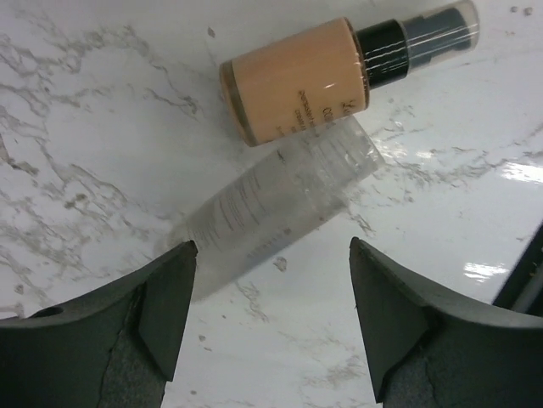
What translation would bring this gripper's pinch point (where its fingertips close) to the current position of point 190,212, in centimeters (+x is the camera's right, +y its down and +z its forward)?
(-4.7, -1.5, 3.8)

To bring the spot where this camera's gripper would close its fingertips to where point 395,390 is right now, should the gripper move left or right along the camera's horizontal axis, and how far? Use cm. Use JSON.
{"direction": "right", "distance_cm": 3.6}

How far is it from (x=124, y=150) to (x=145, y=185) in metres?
0.021

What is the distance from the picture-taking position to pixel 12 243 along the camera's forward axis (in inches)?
7.90

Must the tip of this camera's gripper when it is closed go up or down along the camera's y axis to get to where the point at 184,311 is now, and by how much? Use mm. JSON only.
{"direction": "down", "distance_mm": 22}

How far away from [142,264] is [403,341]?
166 millimetres

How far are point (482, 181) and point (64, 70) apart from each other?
215 millimetres

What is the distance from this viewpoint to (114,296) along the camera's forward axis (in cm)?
8.6

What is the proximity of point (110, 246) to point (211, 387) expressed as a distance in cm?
14.1

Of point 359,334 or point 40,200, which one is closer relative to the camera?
point 40,200

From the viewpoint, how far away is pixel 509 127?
0.161 meters

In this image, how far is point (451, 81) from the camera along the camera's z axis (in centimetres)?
15.2

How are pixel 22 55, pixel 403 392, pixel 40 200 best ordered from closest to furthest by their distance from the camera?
pixel 403 392
pixel 22 55
pixel 40 200

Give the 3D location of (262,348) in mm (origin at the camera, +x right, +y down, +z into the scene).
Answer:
(-10, 103, 238)

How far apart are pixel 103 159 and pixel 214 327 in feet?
0.429

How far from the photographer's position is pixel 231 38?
14.6 centimetres

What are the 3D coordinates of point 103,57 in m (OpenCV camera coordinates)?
(-0.079, -0.068, 0.151)

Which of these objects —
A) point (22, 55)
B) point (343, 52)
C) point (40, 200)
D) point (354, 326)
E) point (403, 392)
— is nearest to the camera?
point (403, 392)

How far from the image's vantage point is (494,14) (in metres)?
0.140

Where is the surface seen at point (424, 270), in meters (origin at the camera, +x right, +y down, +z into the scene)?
(0.091, 0.040, 0.203)

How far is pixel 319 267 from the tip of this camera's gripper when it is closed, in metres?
0.064

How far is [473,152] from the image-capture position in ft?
0.550

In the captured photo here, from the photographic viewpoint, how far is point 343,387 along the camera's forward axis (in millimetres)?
257

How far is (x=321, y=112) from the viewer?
0.129 meters

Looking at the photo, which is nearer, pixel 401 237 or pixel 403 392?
pixel 403 392

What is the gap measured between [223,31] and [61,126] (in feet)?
0.311

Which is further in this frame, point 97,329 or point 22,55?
point 22,55
